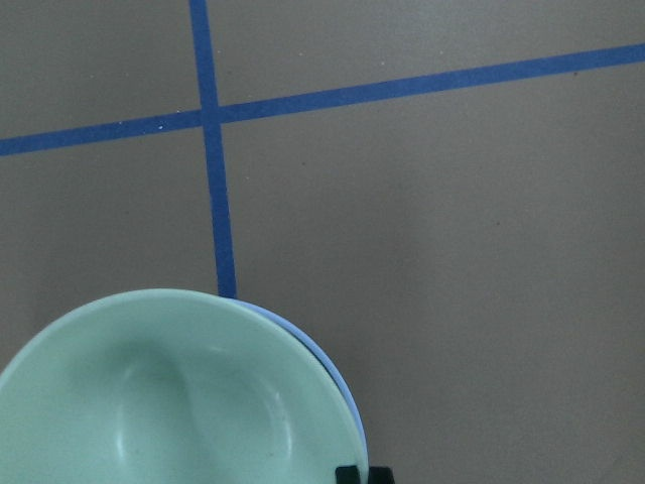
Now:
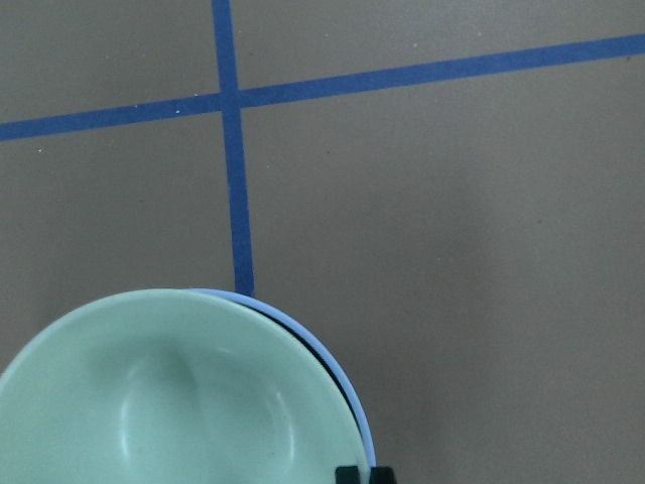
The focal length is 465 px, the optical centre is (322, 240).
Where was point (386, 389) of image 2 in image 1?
[443, 325]
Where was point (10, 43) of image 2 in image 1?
out of view
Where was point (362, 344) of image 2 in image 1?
[415, 280]
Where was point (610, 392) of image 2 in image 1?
out of view
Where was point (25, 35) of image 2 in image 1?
out of view
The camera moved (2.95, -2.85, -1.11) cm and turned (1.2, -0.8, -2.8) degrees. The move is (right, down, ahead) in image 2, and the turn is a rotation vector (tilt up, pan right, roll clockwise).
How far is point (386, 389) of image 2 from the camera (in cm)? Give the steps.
Same point in image 1: (443, 325)
Lens distortion: small
With the camera's turn undone = (443, 325) rotated by (-1.2, 0.8, 2.8) degrees = (446, 341)
Shift in x = 446 − 386 = 60 px
Pixels from centre = 446 − 322 = 124 px
Depth = (focal length × move right − pixels from centre × move ahead) / shift = (465 × 2.95 − 124 × (-1.11)) / 60 = (1371.75 − (-137.64)) / 60 = 1509.39 / 60 = 25.2 cm
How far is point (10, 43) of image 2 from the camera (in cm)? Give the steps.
Same point in image 1: out of view, so can't triangulate
Estimated depth ≈ 28.7 cm
